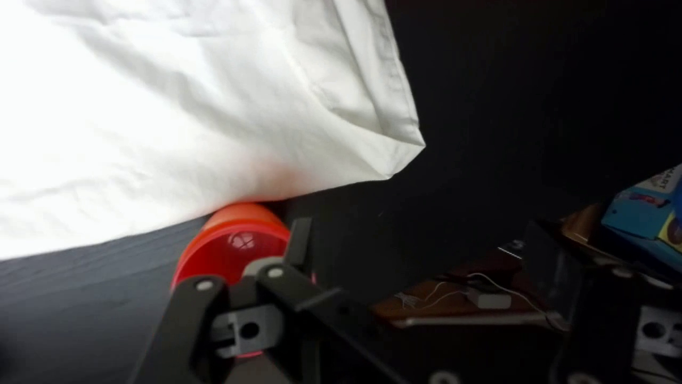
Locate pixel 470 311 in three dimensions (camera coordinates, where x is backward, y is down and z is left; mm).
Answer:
(-906, 273, -295)

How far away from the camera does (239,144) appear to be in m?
0.28

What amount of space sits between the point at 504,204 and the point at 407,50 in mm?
169

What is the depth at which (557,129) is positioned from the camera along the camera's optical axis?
0.36 m

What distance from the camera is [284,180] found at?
290 mm

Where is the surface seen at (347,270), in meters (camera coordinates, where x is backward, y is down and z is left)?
(-0.346, 0.068, -0.004)

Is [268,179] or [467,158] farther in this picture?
[467,158]

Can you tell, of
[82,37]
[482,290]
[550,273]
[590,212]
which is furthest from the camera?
[482,290]

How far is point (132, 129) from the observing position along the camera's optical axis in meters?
0.26

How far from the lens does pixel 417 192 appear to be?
0.34 metres

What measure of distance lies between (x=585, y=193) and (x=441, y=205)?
15.4 cm

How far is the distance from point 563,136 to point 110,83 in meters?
0.37

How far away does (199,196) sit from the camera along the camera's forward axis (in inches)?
10.92

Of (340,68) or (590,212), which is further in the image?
(590,212)

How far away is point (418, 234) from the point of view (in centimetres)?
35.4

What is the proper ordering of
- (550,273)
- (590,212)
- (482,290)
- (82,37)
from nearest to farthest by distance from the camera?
(550,273), (82,37), (590,212), (482,290)

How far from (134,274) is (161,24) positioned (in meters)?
0.18

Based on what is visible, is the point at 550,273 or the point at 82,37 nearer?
the point at 550,273

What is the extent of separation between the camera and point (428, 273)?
1.208 feet

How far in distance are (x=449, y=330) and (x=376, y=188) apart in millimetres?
240

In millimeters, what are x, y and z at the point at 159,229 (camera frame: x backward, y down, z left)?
(-298, 27, 140)

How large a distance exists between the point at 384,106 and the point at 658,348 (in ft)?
0.74

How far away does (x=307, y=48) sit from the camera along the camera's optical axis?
271 millimetres
